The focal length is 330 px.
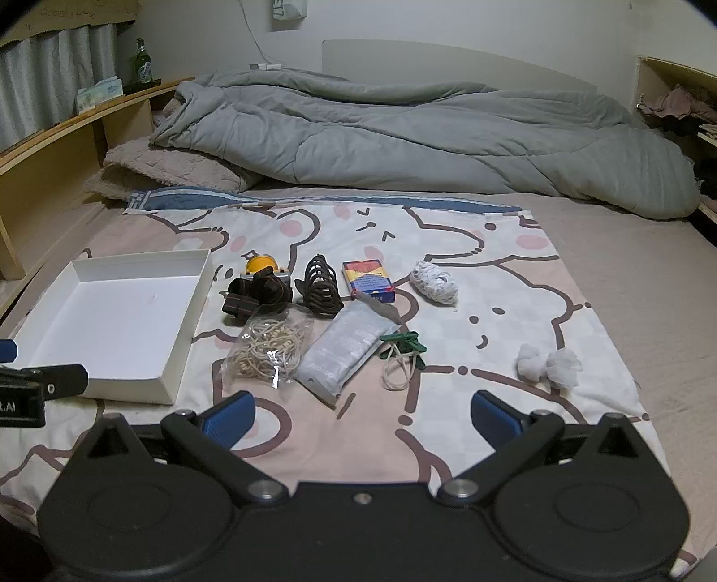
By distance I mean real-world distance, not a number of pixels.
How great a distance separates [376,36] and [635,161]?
3.334ft

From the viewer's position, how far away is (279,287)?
430 millimetres

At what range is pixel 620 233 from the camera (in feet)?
2.195

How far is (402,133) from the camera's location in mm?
773

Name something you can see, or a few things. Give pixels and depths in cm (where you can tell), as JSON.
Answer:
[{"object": "cartoon-print sheet", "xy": [493, 278], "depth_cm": 51.1}, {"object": "loose band", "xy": [403, 353]}, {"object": "colourful small carton", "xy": [368, 279], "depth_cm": 48.5}, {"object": "dark coiled cord", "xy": [321, 286]}, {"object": "long silvery packet", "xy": [342, 358], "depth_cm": 38.2}]

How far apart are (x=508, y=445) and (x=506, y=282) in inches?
18.85

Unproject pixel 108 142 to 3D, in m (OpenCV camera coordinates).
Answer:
(-0.983, -0.648, 0.869)

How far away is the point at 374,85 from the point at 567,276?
857mm

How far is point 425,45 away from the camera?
935 millimetres

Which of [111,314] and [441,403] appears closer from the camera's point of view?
[441,403]

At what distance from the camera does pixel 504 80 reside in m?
0.969

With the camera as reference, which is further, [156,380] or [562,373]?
[562,373]

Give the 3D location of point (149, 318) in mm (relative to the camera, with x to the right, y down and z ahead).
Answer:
(-323, 10, 427)

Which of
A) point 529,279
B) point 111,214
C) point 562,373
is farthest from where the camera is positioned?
point 111,214

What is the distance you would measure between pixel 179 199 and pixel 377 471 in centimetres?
72.6

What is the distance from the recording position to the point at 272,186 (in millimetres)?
834

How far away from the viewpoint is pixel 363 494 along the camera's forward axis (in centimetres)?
5.6

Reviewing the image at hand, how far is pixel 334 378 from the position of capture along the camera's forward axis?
0.361m
